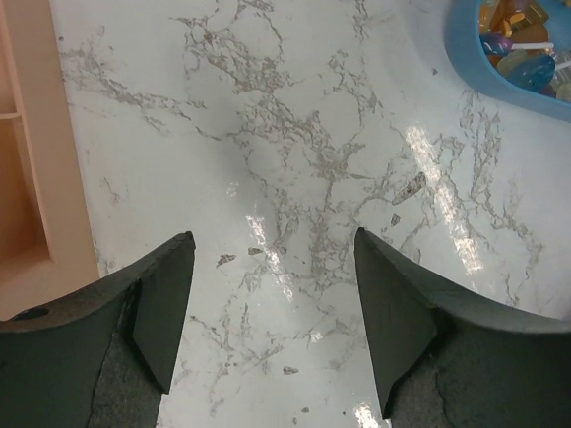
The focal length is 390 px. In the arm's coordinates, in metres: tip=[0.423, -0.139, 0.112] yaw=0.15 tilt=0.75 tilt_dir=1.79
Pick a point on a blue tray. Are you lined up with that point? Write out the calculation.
Blue tray: pixel (465, 53)
Going straight down, the gripper lands at: (285, 202)
Gap right in the image ≈ 0.096 m
Gap up in the image ≈ 0.084 m
Image right, in the arm's axes = (cos(yaw), sin(yaw)) = (cos(0.15), sin(0.15)) = (0.989, 0.149)
Image up, in the arm's axes = (-sin(yaw), cos(yaw)) = (-0.149, 0.989)
Move = gap right · image right + gap up · image up = 0.096 · (0.989, 0.149) + 0.084 · (-0.149, 0.989) = (0.082, 0.097) m
Goal = tip + move = (0.423, -0.139) + (0.082, 0.097) = (0.505, -0.042) m
Distance to move = √(0.082² + 0.097²) = 0.127 m
Lined up (within 0.02 m)? 0.127 ≥ 0.02, so no
